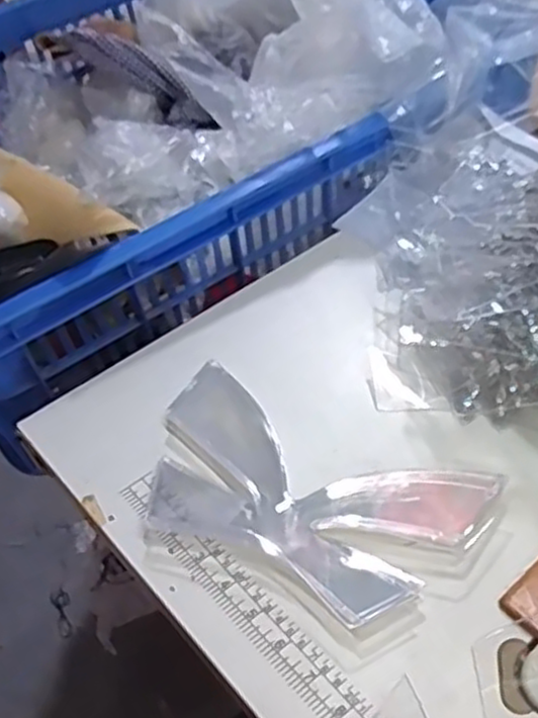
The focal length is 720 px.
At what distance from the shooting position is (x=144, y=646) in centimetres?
110.4

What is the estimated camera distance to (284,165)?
603 millimetres

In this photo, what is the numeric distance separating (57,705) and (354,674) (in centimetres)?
91.1

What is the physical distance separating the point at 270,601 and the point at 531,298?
0.245m

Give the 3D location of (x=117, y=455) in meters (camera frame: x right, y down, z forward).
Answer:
(-0.102, 0.069, 0.494)

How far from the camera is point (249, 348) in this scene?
21.56 inches

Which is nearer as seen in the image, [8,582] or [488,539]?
[488,539]

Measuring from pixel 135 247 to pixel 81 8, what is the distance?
401 millimetres

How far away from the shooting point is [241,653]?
0.387 meters

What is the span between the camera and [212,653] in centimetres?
38.9

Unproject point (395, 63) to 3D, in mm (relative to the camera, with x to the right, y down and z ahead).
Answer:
(102, -224, 622)

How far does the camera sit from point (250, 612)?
0.405m

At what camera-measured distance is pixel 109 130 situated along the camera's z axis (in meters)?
0.674

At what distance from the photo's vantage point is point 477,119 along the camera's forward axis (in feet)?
2.169

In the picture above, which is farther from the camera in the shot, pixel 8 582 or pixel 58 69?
pixel 8 582

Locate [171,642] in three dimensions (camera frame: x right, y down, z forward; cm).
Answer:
(-15.7, 45.3, 109.4)

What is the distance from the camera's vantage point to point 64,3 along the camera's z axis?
82.4 centimetres

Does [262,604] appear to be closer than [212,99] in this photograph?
Yes

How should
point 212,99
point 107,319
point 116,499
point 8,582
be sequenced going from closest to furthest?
point 116,499, point 107,319, point 212,99, point 8,582

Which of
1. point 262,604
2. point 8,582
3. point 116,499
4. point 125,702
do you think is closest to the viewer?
point 262,604

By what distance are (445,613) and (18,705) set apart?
0.976 m

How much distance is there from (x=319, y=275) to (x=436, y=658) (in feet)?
1.079

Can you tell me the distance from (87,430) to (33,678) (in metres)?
0.821
